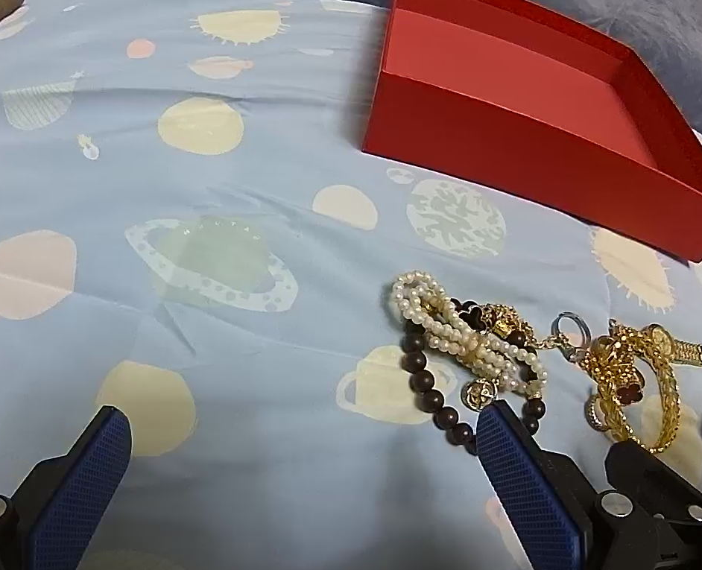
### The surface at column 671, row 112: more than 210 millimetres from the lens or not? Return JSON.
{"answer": true}

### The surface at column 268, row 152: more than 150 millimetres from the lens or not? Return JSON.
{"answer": true}

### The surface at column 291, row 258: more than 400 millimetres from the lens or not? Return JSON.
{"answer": false}

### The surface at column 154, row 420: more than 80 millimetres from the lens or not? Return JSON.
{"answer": true}

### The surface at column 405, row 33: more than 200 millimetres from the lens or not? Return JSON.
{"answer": true}

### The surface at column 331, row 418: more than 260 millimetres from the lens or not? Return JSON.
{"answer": false}

